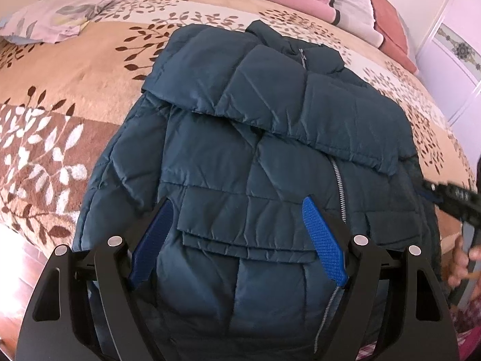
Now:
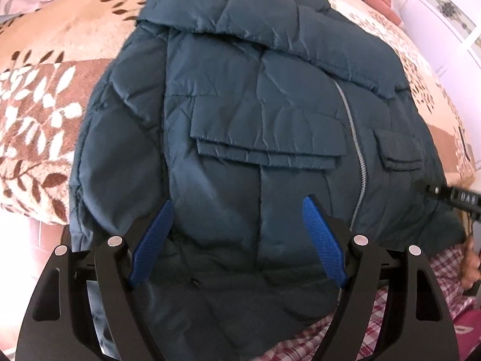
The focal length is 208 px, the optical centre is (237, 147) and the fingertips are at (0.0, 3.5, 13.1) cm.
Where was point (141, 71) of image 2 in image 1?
[139, 153]
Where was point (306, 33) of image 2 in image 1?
[309, 111]
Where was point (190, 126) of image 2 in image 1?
[178, 219]
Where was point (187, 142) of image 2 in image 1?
[174, 232]
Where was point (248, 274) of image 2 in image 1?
[220, 339]
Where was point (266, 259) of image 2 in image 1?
[237, 330]
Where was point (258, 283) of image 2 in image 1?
[228, 347]
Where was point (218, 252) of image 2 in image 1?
[194, 321]
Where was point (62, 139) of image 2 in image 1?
[68, 197]
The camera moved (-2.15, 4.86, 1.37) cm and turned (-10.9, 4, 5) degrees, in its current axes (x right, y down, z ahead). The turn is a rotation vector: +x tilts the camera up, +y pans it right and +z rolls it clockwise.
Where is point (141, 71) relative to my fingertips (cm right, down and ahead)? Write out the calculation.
Same point in image 1: (139, 153)
Lens distortion: too large to triangulate
Estimated depth: about 16.4 cm
Right of the camera: about -8.6 cm
Down from the camera: about -6.9 cm
From the fingertips = (right, down, depth) - fingertips = (-8.6, -6.9, 16.4) - (0.0, 3.5, 13.1) = (-8.6, -10.4, 3.3) cm
Would the fingertips close on that exact spot? no
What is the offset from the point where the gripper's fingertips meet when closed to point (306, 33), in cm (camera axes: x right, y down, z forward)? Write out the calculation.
Same point in image 1: (309, 111)
Lens distortion: too large to triangulate
Estimated depth: about 23.0 cm
Right of the camera: about 9.0 cm
Down from the camera: about -14.7 cm
From the fingertips = (right, down, depth) - fingertips = (9.0, -14.7, 23.0) - (0.0, 3.5, 13.1) = (9.0, -18.2, 9.9) cm
Would the fingertips close on that exact spot? no
